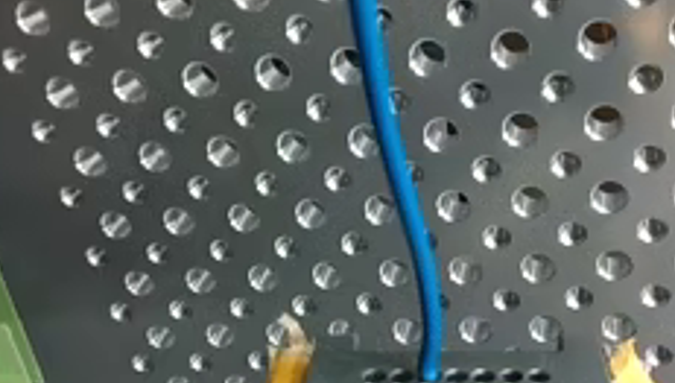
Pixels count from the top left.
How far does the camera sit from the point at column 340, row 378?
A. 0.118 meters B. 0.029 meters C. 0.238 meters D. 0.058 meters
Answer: A.
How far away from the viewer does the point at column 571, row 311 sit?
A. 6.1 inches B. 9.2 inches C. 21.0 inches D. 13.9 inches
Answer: B.
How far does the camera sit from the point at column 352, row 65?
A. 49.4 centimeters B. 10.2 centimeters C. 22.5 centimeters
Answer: C.
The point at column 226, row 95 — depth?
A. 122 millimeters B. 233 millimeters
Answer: B.
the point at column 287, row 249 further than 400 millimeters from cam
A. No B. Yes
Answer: A.
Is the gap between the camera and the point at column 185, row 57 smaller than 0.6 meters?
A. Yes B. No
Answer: A.
